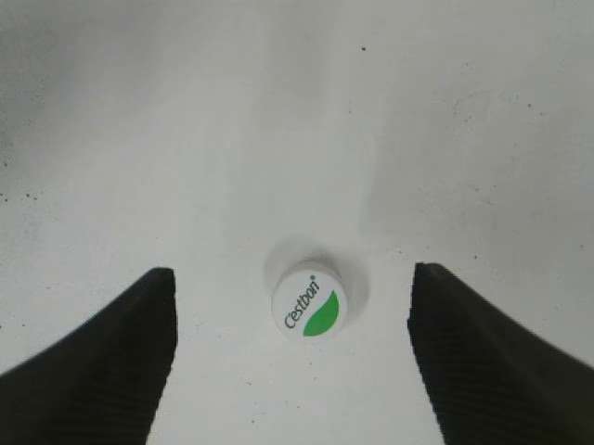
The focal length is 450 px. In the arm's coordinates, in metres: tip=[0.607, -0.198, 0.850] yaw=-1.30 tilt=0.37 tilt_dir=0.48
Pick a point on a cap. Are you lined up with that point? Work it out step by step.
Cap: at (291, 311)
Spot straight below the gripper: (304, 259)
Gap right in the image ≈ -0.004 m
Gap up in the image ≈ -0.020 m
Image right, in the arm's axes = (cos(yaw), sin(yaw)) = (cos(-1.30), sin(-1.30)) = (0.267, -0.964)
Image up, in the arm's axes = (-sin(yaw), cos(yaw)) = (0.964, 0.267)
Move = gap right × image right + gap up × image up = -0.004 × (0.267, -0.964) + (-0.020) × (0.964, 0.267) = (-0.020, -0.001) m
Target = tip + move = (0.607, -0.198) + (-0.020, -0.001) = (0.587, -0.199) m
Length of the move = √((-0.020)² + (-0.001)²) = 0.02002 m
Lined up (within 0.02 m)? 0.02002 ≥ 0.02, so no
